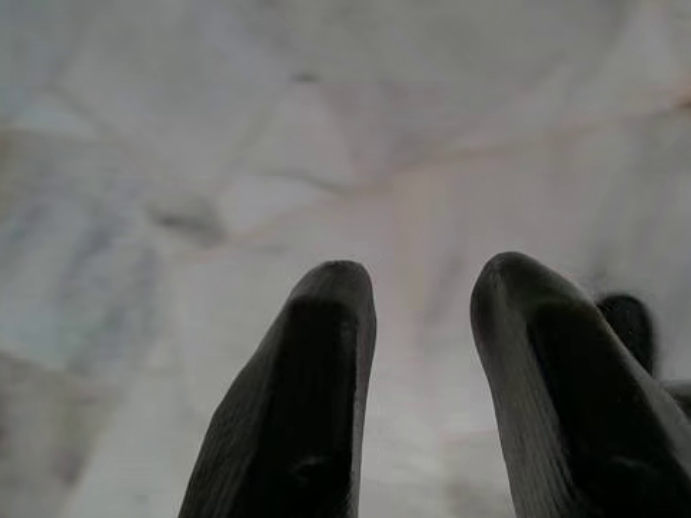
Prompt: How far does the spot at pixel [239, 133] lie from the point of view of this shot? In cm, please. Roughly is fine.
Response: From where the picture was taken, the spot at pixel [239, 133] is about 83 centimeters away.

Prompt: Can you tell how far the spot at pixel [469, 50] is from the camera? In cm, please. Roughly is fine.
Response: Seen from the camera, the spot at pixel [469, 50] lies at a depth of 76 centimeters.

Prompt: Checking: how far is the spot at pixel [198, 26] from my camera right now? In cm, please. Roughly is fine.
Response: The z-distance from the camera to the spot at pixel [198, 26] is 85 centimeters.

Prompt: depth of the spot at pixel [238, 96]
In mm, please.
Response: Along the camera's viewing axis, the spot at pixel [238, 96] is 833 millimeters out.

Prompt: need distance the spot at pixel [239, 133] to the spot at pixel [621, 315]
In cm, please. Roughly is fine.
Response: The actual distance between the spot at pixel [239, 133] and the spot at pixel [621, 315] is close to 55 centimeters.

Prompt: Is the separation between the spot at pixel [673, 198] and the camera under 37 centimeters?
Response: No.

